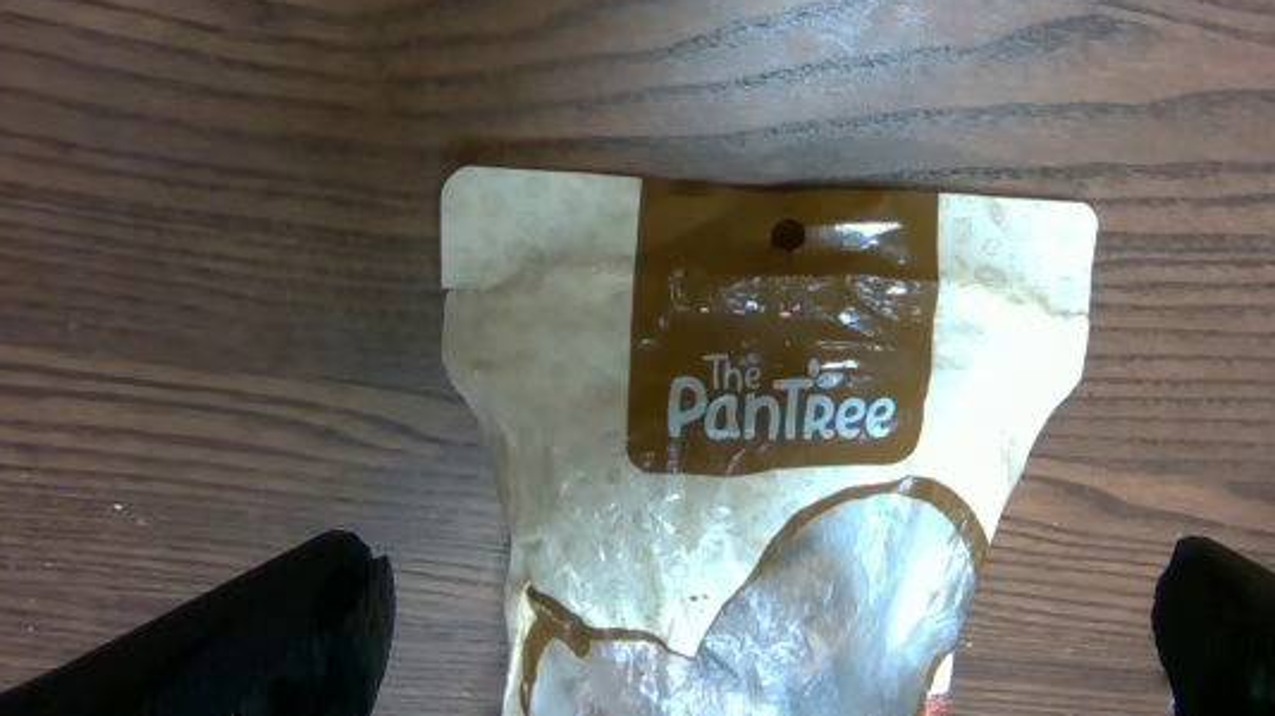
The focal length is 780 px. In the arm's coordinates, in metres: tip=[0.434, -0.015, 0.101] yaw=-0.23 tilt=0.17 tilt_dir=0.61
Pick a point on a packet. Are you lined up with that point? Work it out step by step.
Packet: at (762, 366)
Spot straight below the gripper: (702, 340)
Gap right in the picture ≈ 0.014 m
Gap up in the picture ≈ -0.006 m
Picture right, in the arm's axes = (cos(yaw), sin(yaw)) = (cos(-0.23), sin(-0.23)) = (0.974, -0.228)
Picture up, in the arm's axes = (-sin(yaw), cos(yaw)) = (0.228, 0.974)
Move = gap right * picture right + gap up * picture up = 0.014 * (0.974, -0.228) + (-0.006) * (0.228, 0.974) = (0.012, -0.009) m
Target = tip + move = (0.434, -0.015) + (0.012, -0.009) = (0.446, -0.024) m
Length of the move = sqrt(0.012^2 + (-0.009)^2) = 0.015 m
Lined up (within 0.02 m)? 0.015 < 0.02, so yes
